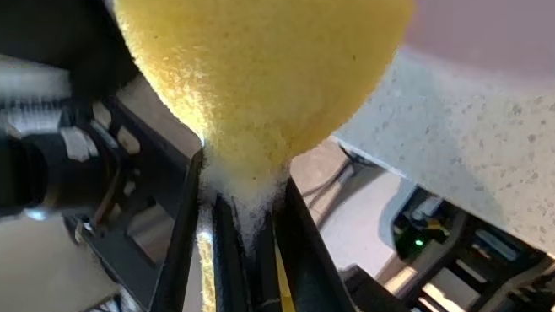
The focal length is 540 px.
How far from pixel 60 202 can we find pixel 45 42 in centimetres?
39.9

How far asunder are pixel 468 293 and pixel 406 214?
0.192 m

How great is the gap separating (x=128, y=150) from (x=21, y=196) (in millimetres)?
123

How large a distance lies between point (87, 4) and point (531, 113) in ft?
0.763

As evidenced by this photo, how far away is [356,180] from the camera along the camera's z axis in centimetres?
115.3

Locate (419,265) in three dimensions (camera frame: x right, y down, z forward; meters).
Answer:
(0.266, 0.211, 1.094)

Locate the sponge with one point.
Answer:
(260,39)

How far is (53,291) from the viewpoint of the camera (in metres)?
1.882

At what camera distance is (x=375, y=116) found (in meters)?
0.344

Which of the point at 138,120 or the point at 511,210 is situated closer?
the point at 511,210

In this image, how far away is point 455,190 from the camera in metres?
0.328

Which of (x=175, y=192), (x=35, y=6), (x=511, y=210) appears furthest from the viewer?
(x=175, y=192)

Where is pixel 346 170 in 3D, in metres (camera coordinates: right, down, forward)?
(0.136, 0.032, 1.171)

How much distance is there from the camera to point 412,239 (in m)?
1.104

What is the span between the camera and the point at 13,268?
1856 mm

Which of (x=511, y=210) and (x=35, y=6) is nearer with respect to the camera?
(x=35, y=6)

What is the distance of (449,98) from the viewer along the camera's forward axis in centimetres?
31.3

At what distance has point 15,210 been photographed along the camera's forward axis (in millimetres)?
446
